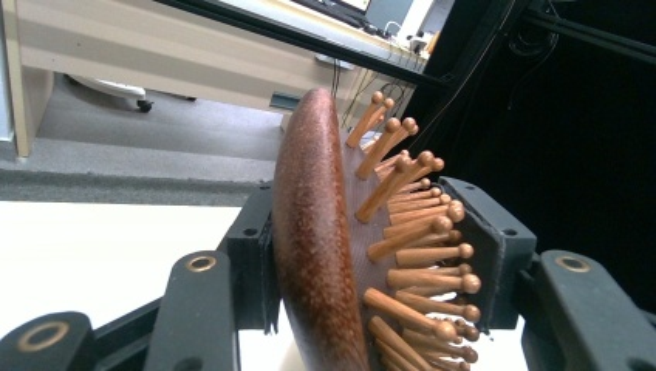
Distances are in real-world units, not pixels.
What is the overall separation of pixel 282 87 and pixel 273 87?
39 millimetres

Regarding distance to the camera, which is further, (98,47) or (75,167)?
(75,167)

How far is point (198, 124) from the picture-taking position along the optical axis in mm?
1758

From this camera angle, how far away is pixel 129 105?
164.3cm

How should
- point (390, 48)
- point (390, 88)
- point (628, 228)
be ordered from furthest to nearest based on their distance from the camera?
point (390, 88), point (390, 48), point (628, 228)

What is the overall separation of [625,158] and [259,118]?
1.748m

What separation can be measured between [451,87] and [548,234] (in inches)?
25.04

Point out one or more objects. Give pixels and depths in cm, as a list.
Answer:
- hairbrush (325, 255): 6.5 cm

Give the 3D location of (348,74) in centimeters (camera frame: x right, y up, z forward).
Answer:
(8.5, 47.5, 144.0)

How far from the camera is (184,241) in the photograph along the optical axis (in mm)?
315

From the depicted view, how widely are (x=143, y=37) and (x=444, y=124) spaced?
3.636 ft

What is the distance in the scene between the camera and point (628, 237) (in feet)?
3.224

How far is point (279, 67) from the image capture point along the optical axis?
1.310 metres

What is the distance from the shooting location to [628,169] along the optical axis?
3.209ft

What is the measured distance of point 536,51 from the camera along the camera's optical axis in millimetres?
1189

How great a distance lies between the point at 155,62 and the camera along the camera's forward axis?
3.721ft

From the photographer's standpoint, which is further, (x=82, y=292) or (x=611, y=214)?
(x=611, y=214)

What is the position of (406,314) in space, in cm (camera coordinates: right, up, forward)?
(1.8, -3.1, 8.0)
